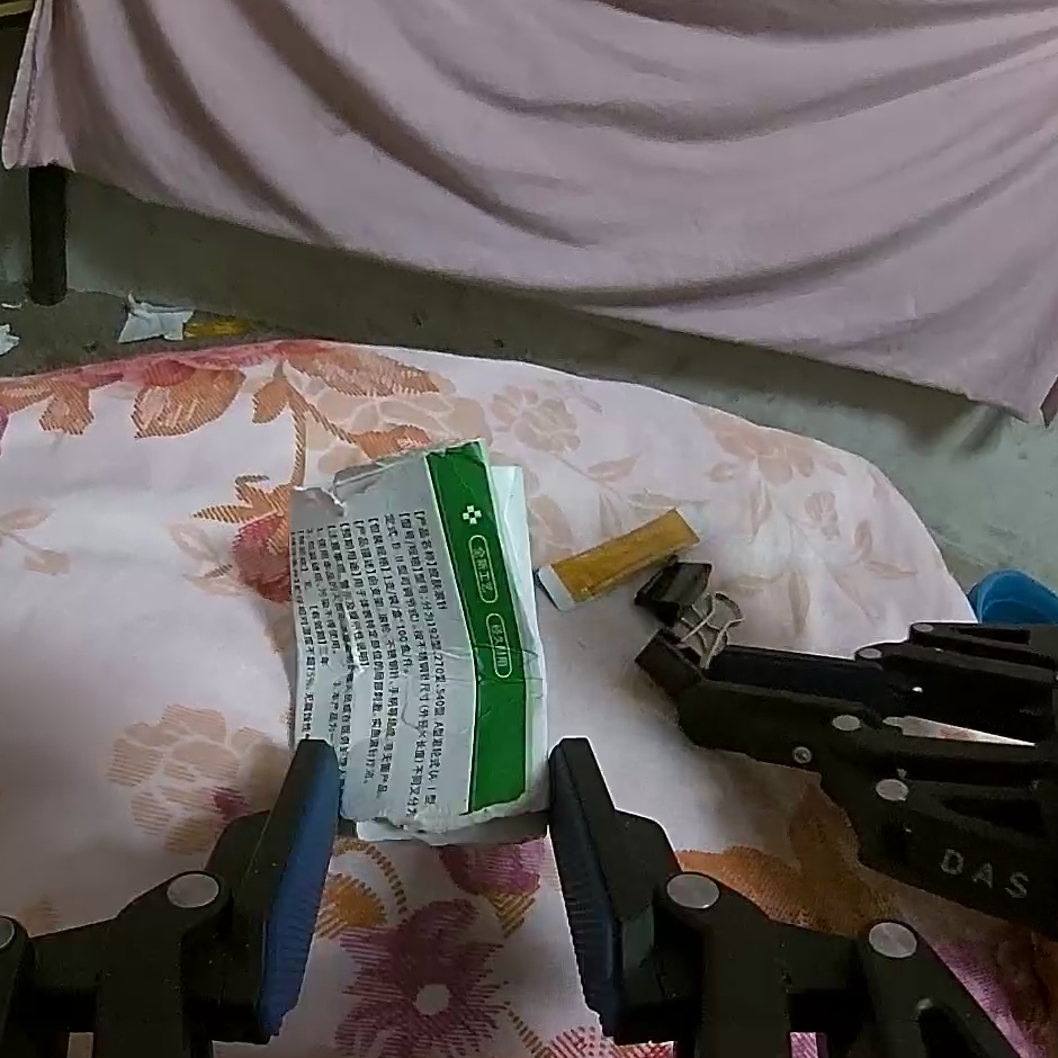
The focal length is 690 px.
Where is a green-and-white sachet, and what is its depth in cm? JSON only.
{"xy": [420, 637], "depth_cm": 13.0}
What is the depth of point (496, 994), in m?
0.105
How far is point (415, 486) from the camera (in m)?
0.124
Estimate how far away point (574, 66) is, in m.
0.696
